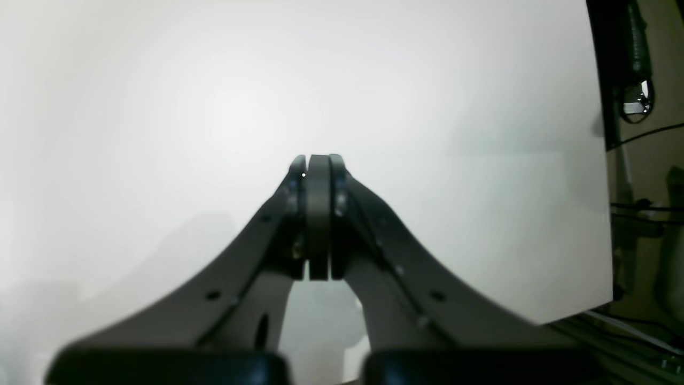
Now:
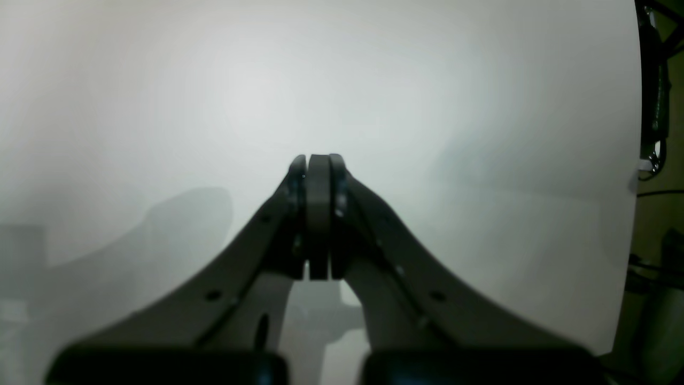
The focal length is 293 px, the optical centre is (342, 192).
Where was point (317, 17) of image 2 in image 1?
[236, 23]
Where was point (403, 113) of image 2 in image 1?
[343, 100]
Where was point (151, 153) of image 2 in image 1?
[99, 184]
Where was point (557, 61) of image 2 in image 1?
[493, 19]
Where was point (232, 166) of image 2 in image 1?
[180, 183]
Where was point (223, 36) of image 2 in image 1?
[147, 59]
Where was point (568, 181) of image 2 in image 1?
[530, 136]
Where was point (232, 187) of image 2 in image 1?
[184, 203]
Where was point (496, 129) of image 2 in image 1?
[443, 98]
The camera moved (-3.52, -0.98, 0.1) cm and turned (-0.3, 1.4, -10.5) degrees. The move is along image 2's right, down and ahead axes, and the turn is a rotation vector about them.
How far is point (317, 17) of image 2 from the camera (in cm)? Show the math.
Same point in image 1: (236, 23)
Lens distortion: small
Corrected for the turn = (236, 23) rotated by (0.3, -1.4, 10.5) degrees = (261, 2)
Shift in x = 261 − 317 = -56 px
Pixels from centre = 261 − 342 = -81 px
Depth = (focal length × move right − pixels from centre × move ahead) ÷ shift = (293 × (-3.52) − (-81) × 0.1) ÷ (-56) = (-1031.36 − (-8.1)) ÷ (-56) = -1023.26 ÷ (-56) = 18.3 cm
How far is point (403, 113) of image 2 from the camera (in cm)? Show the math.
Same point in image 1: (343, 100)
Lens distortion: small
Corrected for the turn = (343, 100) rotated by (0.3, -1.4, 10.5) degrees = (353, 99)
Shift in x = 353 − 403 = -50 px
Pixels from centre = 353 − 342 = 11 px
Depth = (focal length × move right − pixels from centre × move ahead) ÷ shift = (293 × (-3.52) − 11 × 0.1) ÷ (-50) = (-1031.36 − 1.1) ÷ (-50) = -1032.46 ÷ (-50) = 20.6 cm
